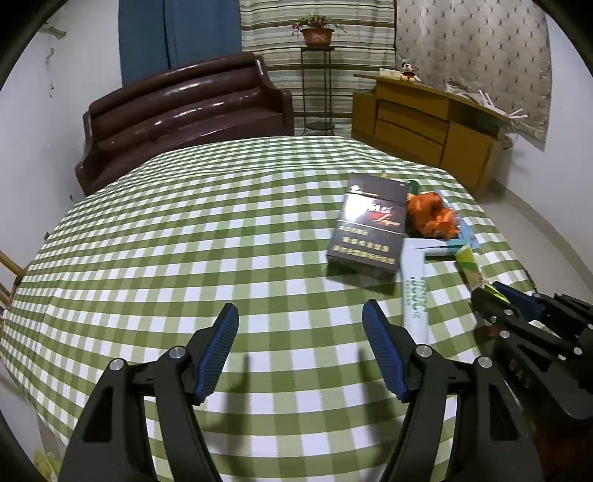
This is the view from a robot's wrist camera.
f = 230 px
> How wide does the dark rectangular carton measure?
[A] 6 cm [B] 2 cm [C] 9 cm [D] 3 cm
[A]
> depth from camera for the dark rectangular carton
[A] 25 cm [B] 8 cm [C] 12 cm [D] 17 cm
[D]
